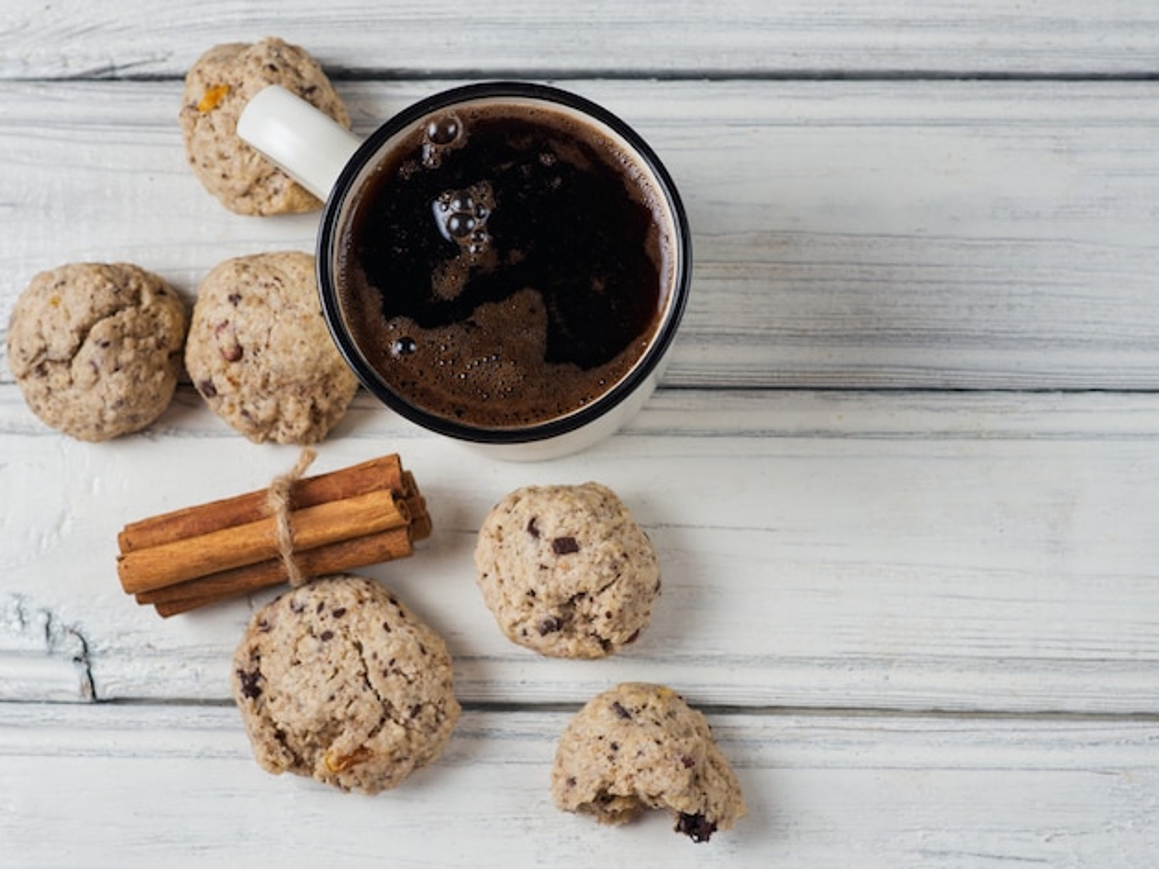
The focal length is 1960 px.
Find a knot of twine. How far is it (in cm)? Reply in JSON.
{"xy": [284, 514], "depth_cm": 49.7}
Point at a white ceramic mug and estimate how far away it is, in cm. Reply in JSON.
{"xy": [397, 152], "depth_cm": 45.3}
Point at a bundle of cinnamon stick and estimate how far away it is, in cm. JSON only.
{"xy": [258, 547], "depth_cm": 49.8}
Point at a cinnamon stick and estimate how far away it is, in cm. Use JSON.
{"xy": [258, 540], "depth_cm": 49.8}
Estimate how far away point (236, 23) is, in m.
0.52
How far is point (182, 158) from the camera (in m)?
0.52
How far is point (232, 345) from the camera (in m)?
0.50
